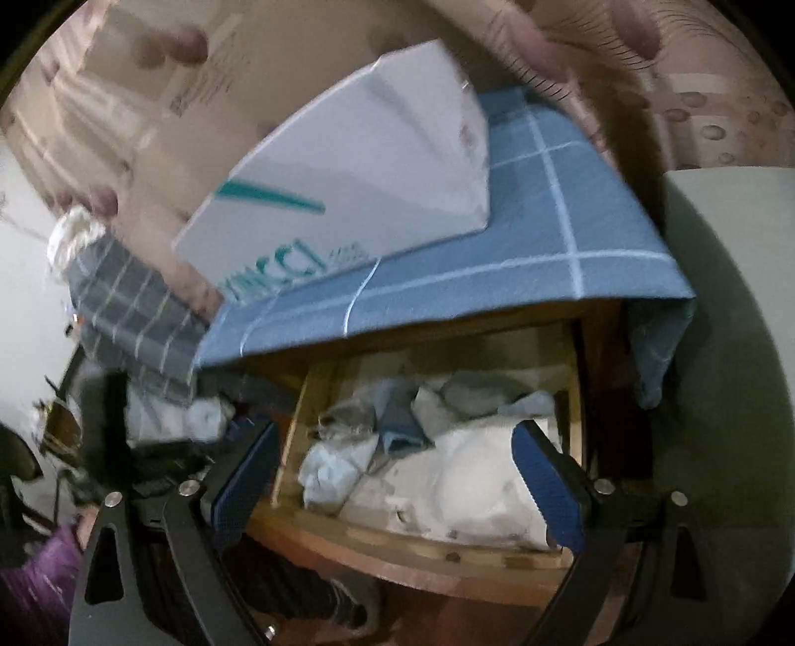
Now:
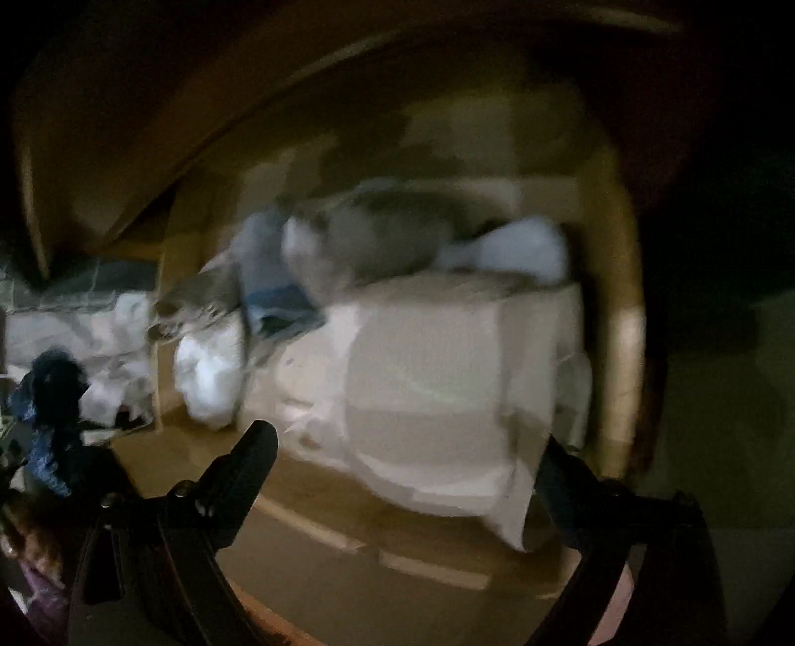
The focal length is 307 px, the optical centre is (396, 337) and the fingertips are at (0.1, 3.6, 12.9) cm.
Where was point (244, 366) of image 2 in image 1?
[366, 471]
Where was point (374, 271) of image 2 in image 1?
[466, 416]
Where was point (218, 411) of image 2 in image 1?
[332, 500]
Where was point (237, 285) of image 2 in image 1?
[375, 418]
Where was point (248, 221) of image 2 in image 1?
[381, 385]
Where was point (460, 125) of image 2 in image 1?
[512, 342]
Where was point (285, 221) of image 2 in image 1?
[415, 387]
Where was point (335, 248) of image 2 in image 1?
[447, 404]
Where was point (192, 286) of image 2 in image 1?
[340, 412]
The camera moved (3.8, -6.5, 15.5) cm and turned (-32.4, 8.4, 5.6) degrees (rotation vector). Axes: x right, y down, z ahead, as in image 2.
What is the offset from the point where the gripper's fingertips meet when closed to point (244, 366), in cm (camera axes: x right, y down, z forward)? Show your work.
In image 1: (366, 471)
Lens distortion: too large to triangulate
Estimated depth: about 22.3 cm
Right of the camera: about -12.1 cm
Down from the camera: about 2.3 cm
From the fingertips = (right, down, depth) - fingertips = (-12.1, 2.3, 22.3) - (0.1, 3.6, 12.9) = (-12.2, -1.3, 9.4) cm
Between the fingers? no
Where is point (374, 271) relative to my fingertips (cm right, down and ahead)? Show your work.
In image 1: (466, 416)
Lens distortion: too large to triangulate
Estimated depth: about 14.3 cm
Right of the camera = (x - centre x) * depth / focal length = (374 - 396) * 14.3 / 307 = -1.0 cm
Down from the camera = (y - centre y) * depth / focal length = (271 - 337) * 14.3 / 307 = -3.1 cm
From the fingertips = (right, down, depth) - fingertips = (-1.0, -3.1, 14.3) - (0.1, 3.6, 12.9) = (-1.1, -6.7, 1.4) cm
Between the fingers? no
